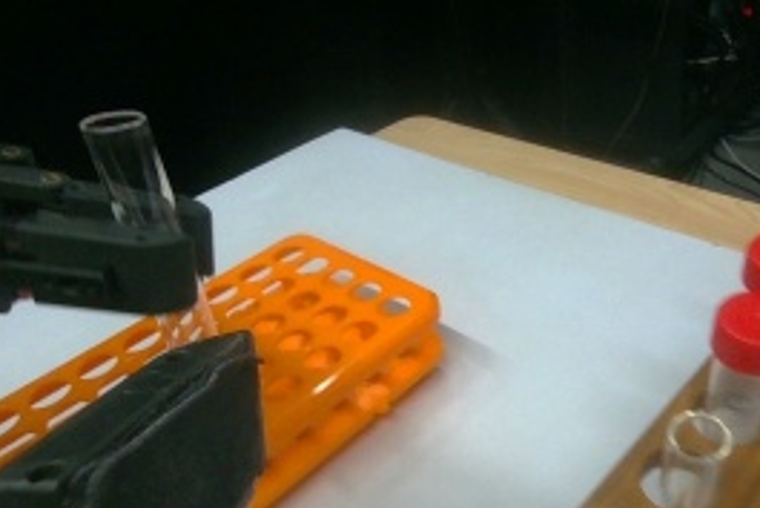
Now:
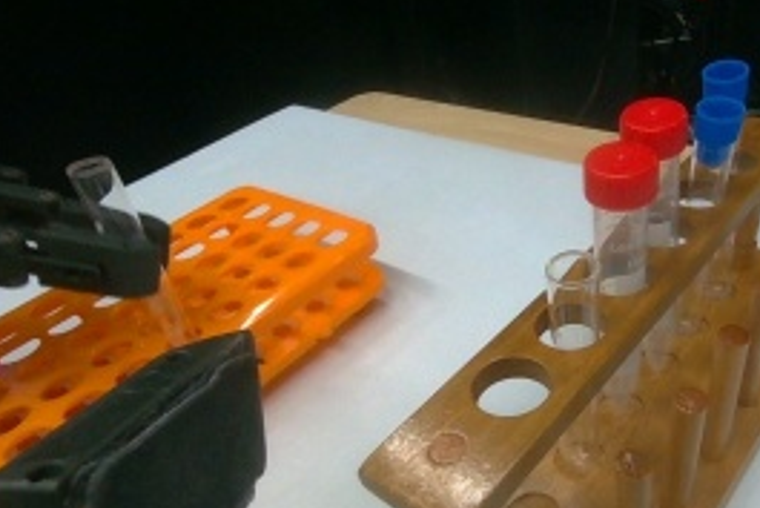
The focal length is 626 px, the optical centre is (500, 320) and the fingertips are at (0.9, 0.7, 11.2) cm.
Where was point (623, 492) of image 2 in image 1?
out of view
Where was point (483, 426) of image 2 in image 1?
out of view
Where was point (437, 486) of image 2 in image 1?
out of view
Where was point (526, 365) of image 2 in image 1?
out of view
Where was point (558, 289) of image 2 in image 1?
[683, 457]
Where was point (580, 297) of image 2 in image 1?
[704, 464]
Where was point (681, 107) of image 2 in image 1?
out of view
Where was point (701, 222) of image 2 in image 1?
out of view
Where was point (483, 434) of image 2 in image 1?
out of view
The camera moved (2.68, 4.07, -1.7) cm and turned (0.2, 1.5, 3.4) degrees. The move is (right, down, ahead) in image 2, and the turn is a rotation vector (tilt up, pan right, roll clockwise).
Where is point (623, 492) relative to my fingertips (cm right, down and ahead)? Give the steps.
Same point in image 1: out of view, so can't triangulate
Depth ≈ 16.5 cm
Right of the camera = (x - centre x) × depth / focal length = (623 - 500) × 16.5 / 626 = 3.2 cm
Down from the camera = (y - centre y) × depth / focal length = (492 - 320) × 16.5 / 626 = 4.5 cm
From the fingertips = (right, down, depth) - fingertips = (3.2, 4.5, 16.5) - (0.9, 0.7, 11.2) = (2.3, 3.8, 5.3) cm
Would closing now pinch that exact spot? no
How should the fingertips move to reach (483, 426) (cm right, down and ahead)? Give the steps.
Same point in image 1: out of view, so can't triangulate
Depth ≈ 16.6 cm
Right of the camera = (x - centre x) × depth / focal length = (483 - 500) × 16.6 / 626 = -0.5 cm
Down from the camera = (y - centre y) × depth / focal length = (426 - 320) × 16.6 / 626 = 2.8 cm
From the fingertips = (right, down, depth) - fingertips = (-0.5, 2.8, 16.6) - (0.9, 0.7, 11.2) = (-1.4, 2.1, 5.4) cm
Would closing now pinch that exact spot? no
